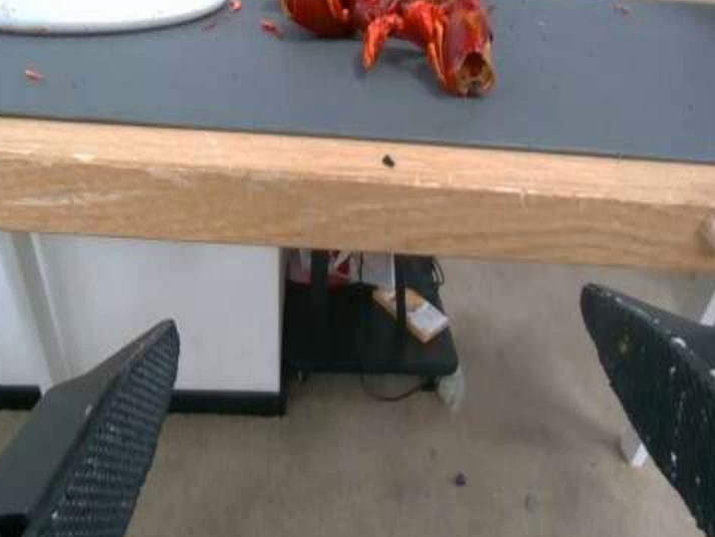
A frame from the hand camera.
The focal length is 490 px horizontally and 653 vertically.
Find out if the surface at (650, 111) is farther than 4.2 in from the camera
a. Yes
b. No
a. Yes
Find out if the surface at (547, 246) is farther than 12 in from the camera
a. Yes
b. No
b. No
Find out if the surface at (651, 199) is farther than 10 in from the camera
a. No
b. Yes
a. No
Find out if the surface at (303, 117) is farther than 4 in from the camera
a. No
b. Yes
b. Yes
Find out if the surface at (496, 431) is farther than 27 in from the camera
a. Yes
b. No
a. Yes
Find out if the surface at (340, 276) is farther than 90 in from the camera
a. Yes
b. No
b. No
